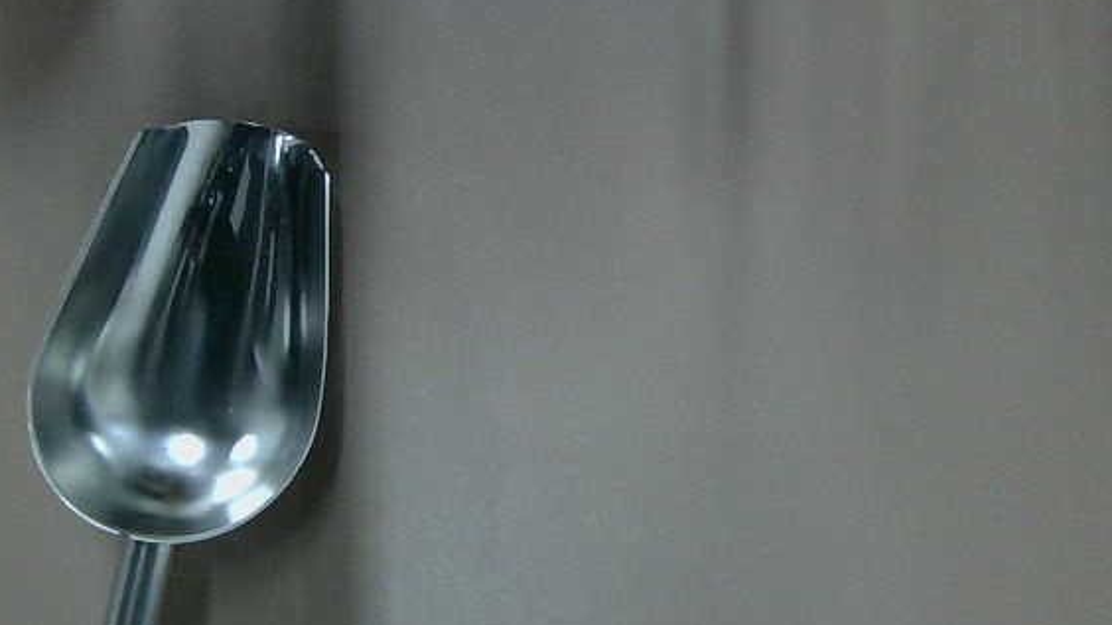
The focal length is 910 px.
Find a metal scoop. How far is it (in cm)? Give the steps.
Location: (176, 387)
Opposite edges: (32, 378), (288, 482)
Apparent span = sqrt((288 - 32)**2 + (482 - 378)**2) = 276 px
Real span ~ 9.3 cm
Distance = focal length * real span / apparent span = 910 * 9.3 / 276 = 30.7 cm
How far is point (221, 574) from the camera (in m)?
0.35
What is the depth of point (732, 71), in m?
0.34
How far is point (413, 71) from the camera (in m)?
0.34
